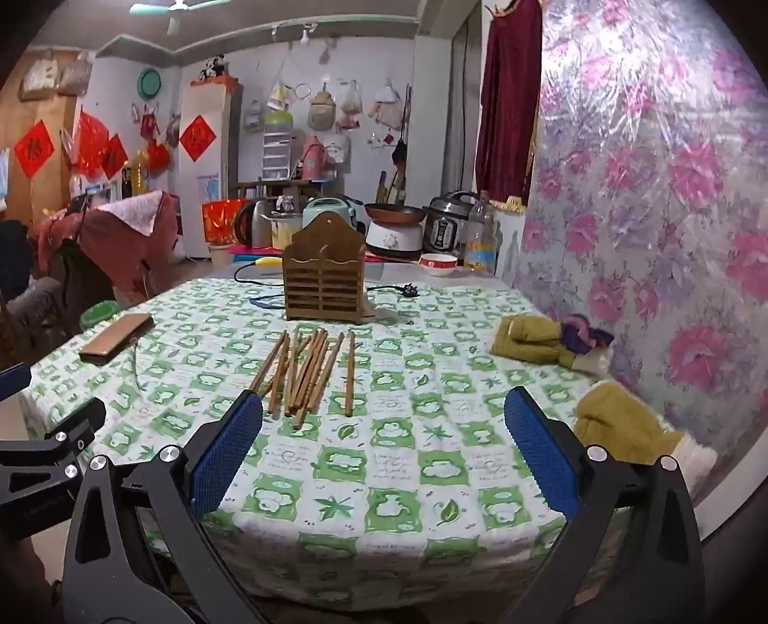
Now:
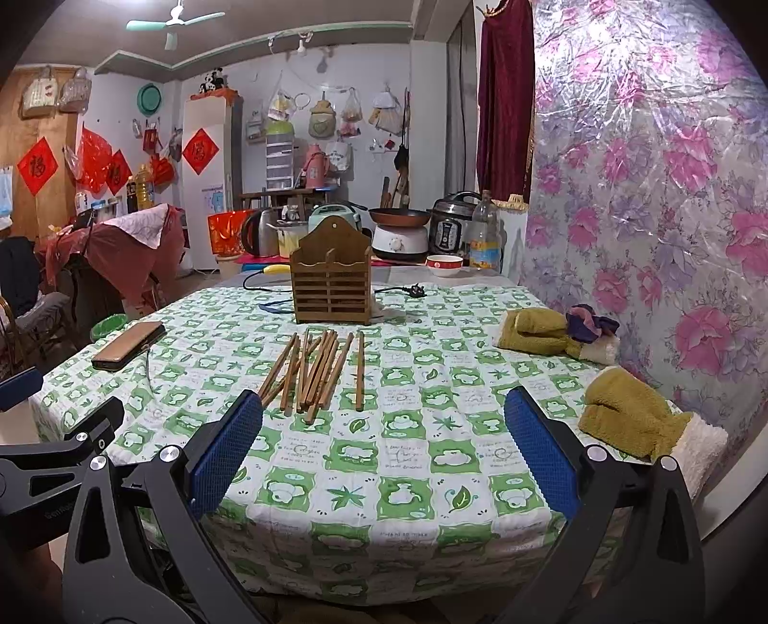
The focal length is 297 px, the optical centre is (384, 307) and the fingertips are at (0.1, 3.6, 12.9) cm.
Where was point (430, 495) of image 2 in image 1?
[418, 508]
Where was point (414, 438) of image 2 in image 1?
[403, 447]
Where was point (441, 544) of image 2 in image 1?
[428, 556]
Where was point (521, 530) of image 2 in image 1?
[507, 544]
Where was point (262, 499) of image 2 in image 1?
[249, 507]
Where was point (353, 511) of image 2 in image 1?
[340, 523]
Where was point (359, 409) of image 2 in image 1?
[348, 414]
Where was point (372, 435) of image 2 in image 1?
[360, 443]
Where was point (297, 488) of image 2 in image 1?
[285, 497]
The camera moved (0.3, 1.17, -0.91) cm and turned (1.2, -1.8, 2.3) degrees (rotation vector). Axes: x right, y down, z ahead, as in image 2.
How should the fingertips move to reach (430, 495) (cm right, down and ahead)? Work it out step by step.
In image 1: (418, 508)
Lens distortion: too large to triangulate
Estimated depth ≈ 19.8 cm
Right of the camera ≈ 3.6 cm
Down from the camera ≈ 14.9 cm
From the fingertips = (right, down, depth) − fingertips = (3.6, 14.9, 19.8) − (0.1, 3.6, 12.9) = (3.5, 11.3, 6.9) cm
Would the fingertips close on that exact spot? no
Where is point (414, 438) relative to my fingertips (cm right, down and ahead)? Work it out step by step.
In image 1: (403, 447)
Lens distortion: too large to triangulate
Estimated depth ≈ 26.6 cm
Right of the camera ≈ 2.9 cm
Down from the camera ≈ 12.7 cm
From the fingertips = (right, down, depth) − fingertips = (2.9, 12.7, 26.6) − (0.1, 3.6, 12.9) = (2.8, 9.1, 13.7) cm
Would the fingertips close on that exact spot? no
